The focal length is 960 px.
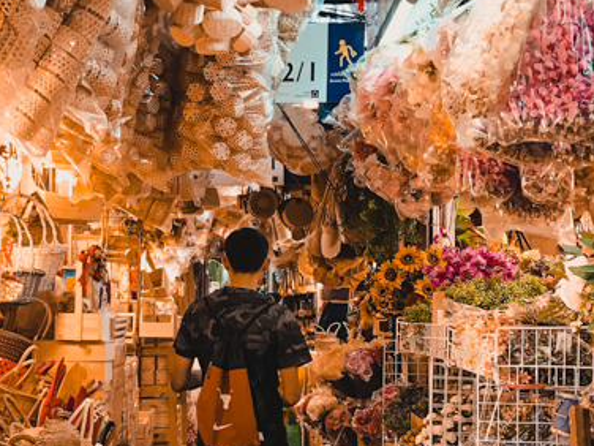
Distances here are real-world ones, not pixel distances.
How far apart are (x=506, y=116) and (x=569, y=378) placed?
89cm

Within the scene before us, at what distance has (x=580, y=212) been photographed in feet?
8.81

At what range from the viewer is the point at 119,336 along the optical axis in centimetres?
589

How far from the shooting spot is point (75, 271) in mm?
5727

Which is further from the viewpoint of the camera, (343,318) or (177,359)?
(343,318)

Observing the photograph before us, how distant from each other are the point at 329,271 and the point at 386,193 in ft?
5.61

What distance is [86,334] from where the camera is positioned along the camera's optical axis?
5208 millimetres

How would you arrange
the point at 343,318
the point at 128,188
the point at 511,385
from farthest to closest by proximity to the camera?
the point at 343,318 → the point at 128,188 → the point at 511,385

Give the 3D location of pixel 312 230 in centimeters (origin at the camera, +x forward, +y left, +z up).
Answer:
(589, -9, -4)

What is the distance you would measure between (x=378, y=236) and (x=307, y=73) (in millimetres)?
976

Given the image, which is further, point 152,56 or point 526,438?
point 152,56

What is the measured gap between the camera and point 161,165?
4299mm

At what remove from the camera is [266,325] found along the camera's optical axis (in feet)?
13.5

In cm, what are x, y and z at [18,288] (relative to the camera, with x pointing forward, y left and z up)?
(381, 113, -27)

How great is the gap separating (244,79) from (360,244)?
176 cm

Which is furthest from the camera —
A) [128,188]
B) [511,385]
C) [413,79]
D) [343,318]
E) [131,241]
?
[343,318]

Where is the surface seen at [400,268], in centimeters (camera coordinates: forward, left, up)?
(464, -49, -21)

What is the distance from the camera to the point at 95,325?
205 inches

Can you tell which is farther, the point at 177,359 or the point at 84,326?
the point at 84,326

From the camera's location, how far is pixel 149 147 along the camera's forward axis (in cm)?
417

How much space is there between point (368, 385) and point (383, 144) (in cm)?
186

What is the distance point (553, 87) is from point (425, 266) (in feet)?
6.22

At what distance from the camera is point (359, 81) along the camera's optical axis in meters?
3.58
